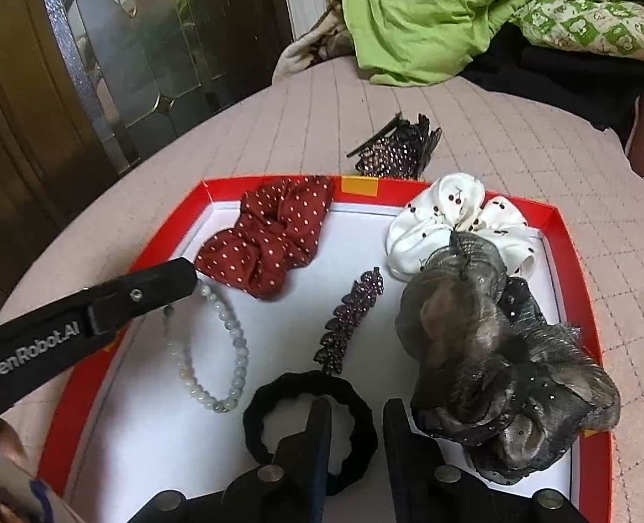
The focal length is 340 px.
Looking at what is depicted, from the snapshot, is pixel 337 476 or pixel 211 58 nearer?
pixel 337 476

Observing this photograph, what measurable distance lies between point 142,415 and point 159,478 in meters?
0.039

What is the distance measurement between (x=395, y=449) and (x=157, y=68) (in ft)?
2.849

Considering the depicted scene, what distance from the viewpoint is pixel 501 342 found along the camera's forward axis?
0.092m

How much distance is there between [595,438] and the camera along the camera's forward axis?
0.093 metres

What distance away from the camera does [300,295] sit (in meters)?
0.187

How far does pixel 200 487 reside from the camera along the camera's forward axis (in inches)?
4.78

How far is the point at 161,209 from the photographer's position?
30.2cm

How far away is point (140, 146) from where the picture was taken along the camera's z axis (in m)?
0.702

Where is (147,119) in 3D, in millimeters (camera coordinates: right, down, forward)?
(-418, -354, 686)

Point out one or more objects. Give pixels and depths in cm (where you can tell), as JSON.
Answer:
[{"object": "white dotted scrunchie", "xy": [449, 221], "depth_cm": 17.8}, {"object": "grey organza scrunchie", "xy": [493, 359], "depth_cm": 9.2}, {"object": "red-rimmed box", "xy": [566, 262], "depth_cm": 16.2}, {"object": "pale green bead bracelet", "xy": [217, 348]}, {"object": "dark jewelled barrette", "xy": [349, 321], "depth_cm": 16.7}, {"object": "black hair tie", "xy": [360, 428]}]

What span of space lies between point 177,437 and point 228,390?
1.45 inches

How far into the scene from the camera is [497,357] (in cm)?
9.5

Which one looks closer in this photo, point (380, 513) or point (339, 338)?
point (380, 513)

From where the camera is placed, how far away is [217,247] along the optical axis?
0.190 meters

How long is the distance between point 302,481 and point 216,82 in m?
0.922

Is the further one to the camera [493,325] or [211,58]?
[211,58]

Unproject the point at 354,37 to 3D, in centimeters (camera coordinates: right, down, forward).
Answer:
(3.7, -33.5, 42.2)
